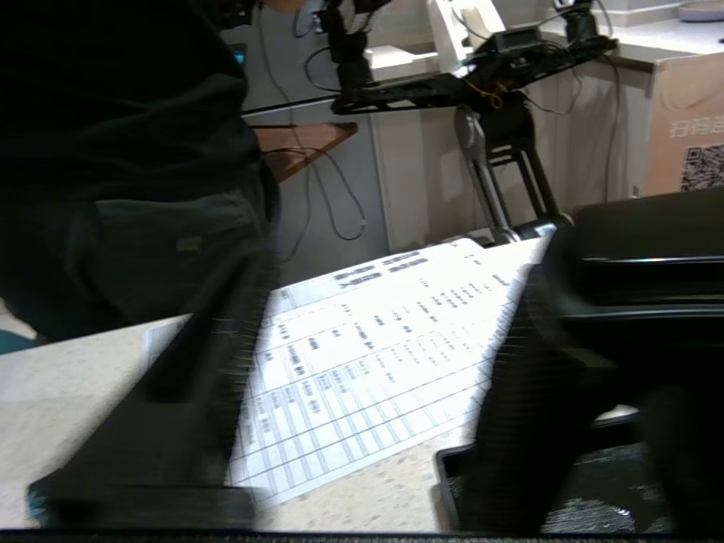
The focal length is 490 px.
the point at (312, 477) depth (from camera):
26.8 centimeters
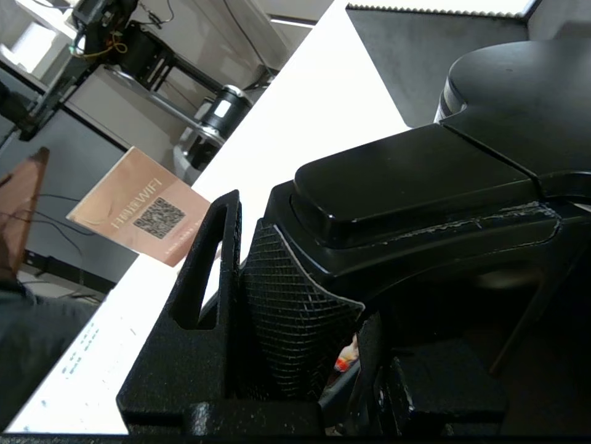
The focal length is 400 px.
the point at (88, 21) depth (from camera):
98.2 centimeters
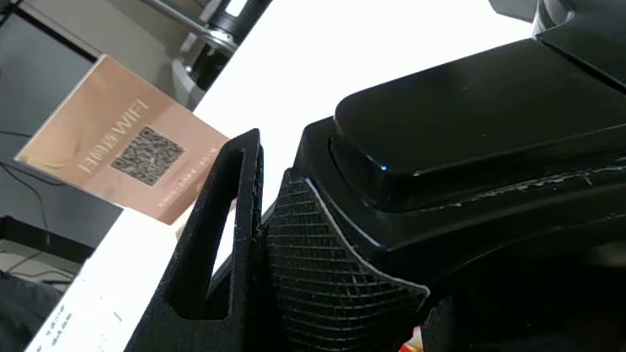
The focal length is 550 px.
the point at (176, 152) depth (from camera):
45.0 centimeters
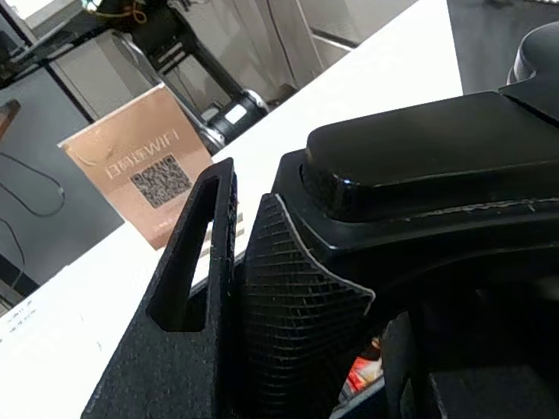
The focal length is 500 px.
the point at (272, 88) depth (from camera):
204.0 centimeters
